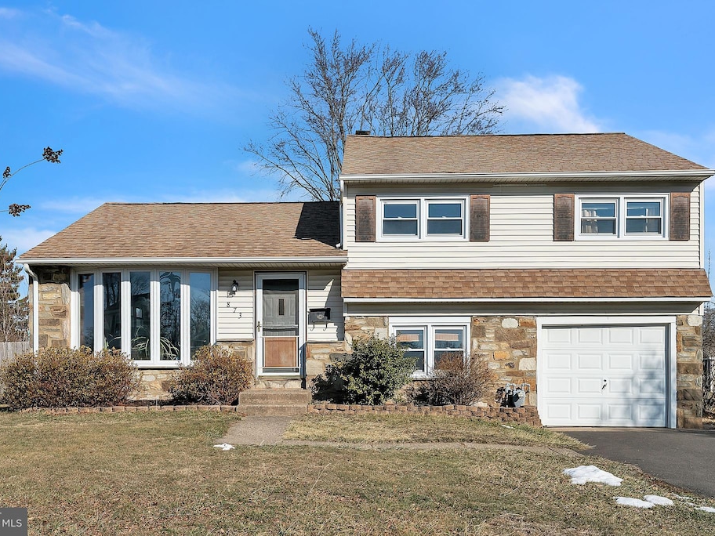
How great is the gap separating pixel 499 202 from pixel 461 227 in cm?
97

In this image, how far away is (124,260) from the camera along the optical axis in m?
13.1

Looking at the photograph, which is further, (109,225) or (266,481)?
(109,225)

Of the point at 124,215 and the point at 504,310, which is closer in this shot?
the point at 504,310

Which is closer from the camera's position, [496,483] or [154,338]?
[496,483]

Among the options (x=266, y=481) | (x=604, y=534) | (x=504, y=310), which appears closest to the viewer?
(x=604, y=534)

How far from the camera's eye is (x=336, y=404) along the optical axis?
1224cm

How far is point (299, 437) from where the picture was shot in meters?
9.76

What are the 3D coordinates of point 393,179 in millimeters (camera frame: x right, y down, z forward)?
(748, -1871, 13616)

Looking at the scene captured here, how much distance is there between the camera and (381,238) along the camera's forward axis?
13.9 m

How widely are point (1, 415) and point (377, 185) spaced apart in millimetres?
8479

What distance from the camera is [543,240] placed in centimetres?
1393

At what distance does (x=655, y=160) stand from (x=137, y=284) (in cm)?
1154

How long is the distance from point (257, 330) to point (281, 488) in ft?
24.1

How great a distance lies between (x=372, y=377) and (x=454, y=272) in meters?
3.05

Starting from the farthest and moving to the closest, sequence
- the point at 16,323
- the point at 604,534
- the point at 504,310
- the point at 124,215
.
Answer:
the point at 16,323, the point at 124,215, the point at 504,310, the point at 604,534

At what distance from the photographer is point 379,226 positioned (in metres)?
13.9

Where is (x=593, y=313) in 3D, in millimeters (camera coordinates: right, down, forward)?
(4851, 929, 13443)

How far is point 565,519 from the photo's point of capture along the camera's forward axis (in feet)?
20.0

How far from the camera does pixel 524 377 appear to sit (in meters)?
13.3

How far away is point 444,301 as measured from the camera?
43.1 feet

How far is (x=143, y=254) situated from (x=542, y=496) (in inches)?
375

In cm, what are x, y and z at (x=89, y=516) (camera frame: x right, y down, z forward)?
(-242, 224, 579)
